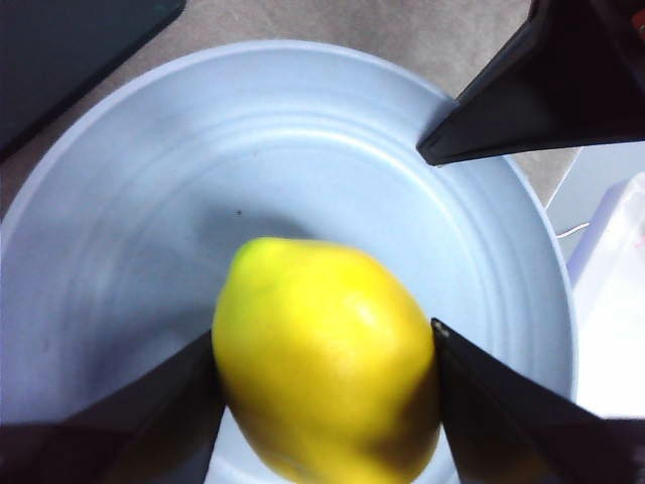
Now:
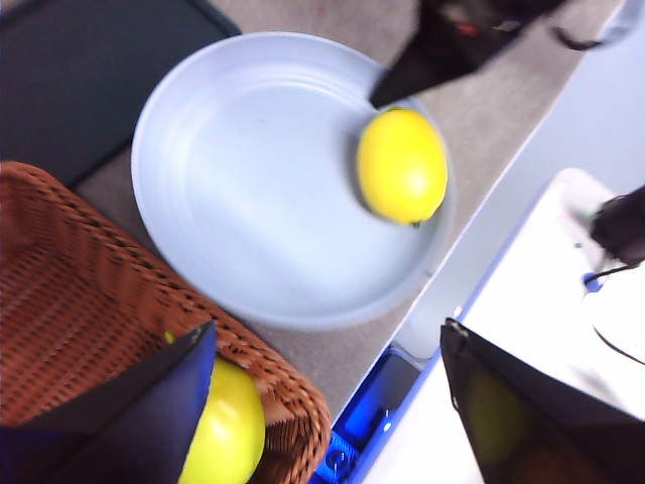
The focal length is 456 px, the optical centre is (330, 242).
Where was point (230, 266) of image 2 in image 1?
hidden
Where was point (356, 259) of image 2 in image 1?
hidden
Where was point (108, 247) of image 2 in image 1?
out of view
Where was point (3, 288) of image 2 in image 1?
out of view
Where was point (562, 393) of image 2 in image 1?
on the gripper
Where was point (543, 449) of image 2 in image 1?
on the gripper
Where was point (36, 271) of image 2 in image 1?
out of view
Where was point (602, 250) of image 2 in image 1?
out of view
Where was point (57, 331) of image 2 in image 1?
out of view
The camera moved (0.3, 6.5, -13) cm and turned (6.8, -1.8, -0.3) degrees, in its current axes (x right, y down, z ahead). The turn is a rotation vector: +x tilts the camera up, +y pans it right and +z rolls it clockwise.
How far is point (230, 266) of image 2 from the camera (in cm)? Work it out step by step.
Same point in image 1: hidden, so can't triangulate
Depth ≈ 35.2 cm
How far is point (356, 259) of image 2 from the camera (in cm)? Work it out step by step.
Same point in image 1: hidden, so can't triangulate
Depth ≈ 38.1 cm
